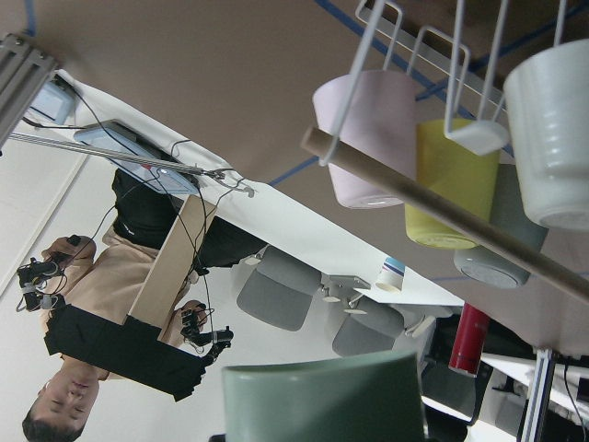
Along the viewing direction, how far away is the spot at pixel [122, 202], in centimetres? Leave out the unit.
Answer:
152.2
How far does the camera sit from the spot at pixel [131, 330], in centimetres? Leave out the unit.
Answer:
120.4
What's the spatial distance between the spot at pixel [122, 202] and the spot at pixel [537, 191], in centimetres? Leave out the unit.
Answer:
149.2
